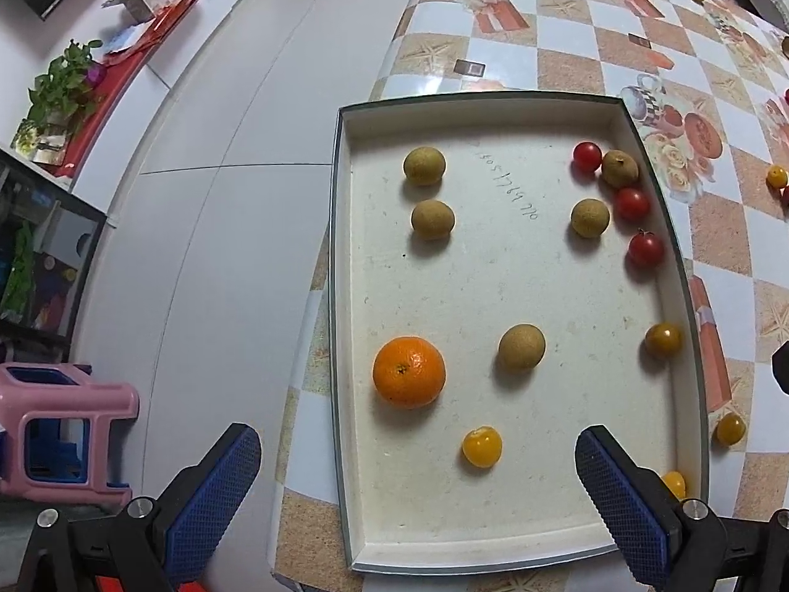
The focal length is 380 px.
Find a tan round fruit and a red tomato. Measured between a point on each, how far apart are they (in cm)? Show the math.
Tan round fruit: at (524, 345), depth ≈ 20.0 cm
Red tomato: at (630, 200), depth ≈ 21.8 cm
Offset across the image ≈ 12.6 cm
Depth offset = 21.8 − 20.0 = 1.8 cm
Distance = √(offset across the image² + depth offset²) = √(12.6² + 1.8²) = 12.7 cm
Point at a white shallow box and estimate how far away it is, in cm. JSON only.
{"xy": [421, 510], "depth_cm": 20.6}
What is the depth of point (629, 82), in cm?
26.3
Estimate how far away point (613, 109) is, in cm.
22.9
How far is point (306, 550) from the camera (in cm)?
20.9
